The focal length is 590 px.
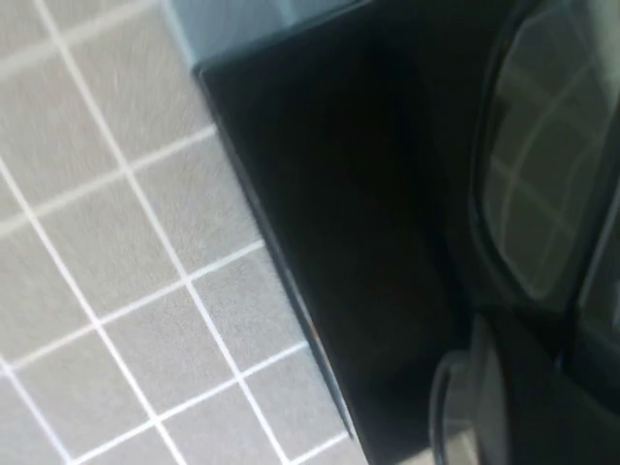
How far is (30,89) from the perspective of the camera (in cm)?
20.1

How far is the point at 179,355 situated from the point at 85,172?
0.079 meters

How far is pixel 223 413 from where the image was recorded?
0.245m

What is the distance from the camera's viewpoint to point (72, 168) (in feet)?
0.689

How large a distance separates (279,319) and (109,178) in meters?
0.085

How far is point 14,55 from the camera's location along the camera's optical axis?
0.651 feet

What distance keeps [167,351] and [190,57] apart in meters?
0.112

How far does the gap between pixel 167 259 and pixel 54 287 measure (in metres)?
0.042

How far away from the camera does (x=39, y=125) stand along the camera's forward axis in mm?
204

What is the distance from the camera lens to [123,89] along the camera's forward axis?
206mm

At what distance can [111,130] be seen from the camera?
209mm

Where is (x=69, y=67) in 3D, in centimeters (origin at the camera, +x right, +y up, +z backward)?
(-8.1, 6.0, -20.1)

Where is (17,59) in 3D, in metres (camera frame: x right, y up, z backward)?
(-0.097, 0.062, -0.199)

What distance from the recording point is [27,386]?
0.741 ft

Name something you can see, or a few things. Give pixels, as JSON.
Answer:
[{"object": "dark shiny lens", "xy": [542, 184]}]
